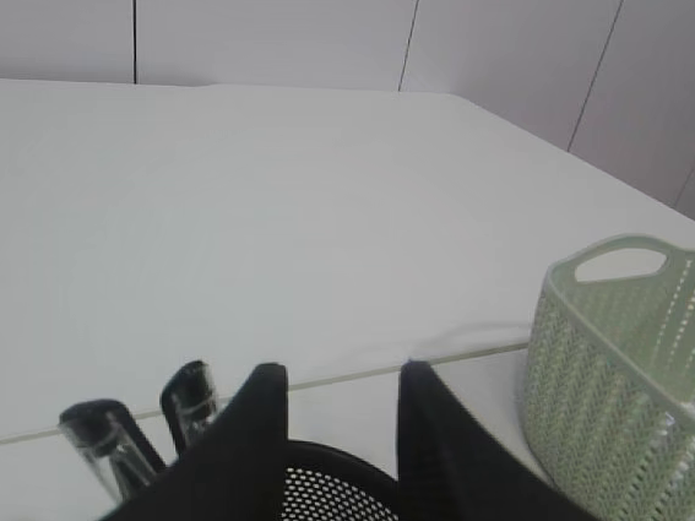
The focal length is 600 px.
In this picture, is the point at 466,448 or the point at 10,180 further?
the point at 10,180

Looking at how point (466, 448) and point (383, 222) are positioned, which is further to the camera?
point (383, 222)

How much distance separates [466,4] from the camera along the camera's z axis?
951mm

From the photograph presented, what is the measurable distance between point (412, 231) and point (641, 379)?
0.311 metres

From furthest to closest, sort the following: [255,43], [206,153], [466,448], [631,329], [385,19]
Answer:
[385,19] > [255,43] > [206,153] > [631,329] > [466,448]

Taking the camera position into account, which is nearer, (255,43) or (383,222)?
(383,222)

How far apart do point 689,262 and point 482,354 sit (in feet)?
0.424

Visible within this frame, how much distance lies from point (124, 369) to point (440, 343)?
0.632 feet

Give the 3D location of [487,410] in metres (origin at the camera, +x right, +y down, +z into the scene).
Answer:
(0.079, 0.084, 0.346)

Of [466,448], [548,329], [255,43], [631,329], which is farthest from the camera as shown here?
[255,43]

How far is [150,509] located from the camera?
2.81 inches

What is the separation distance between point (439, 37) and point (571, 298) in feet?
2.431

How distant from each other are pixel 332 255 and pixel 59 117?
0.366m

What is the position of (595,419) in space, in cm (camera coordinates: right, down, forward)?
(10.4, 6.7, 26.1)

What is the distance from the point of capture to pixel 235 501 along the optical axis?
0.074 meters

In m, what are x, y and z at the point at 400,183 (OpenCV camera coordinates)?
(0.055, -0.080, 0.624)

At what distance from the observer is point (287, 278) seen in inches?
16.85

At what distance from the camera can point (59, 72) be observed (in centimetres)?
74.0

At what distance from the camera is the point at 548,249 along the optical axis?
21.36 inches

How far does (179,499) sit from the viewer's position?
0.074 meters

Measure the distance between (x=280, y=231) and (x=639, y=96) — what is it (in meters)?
1.059

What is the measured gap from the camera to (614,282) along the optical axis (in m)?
0.332

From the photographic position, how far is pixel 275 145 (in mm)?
661
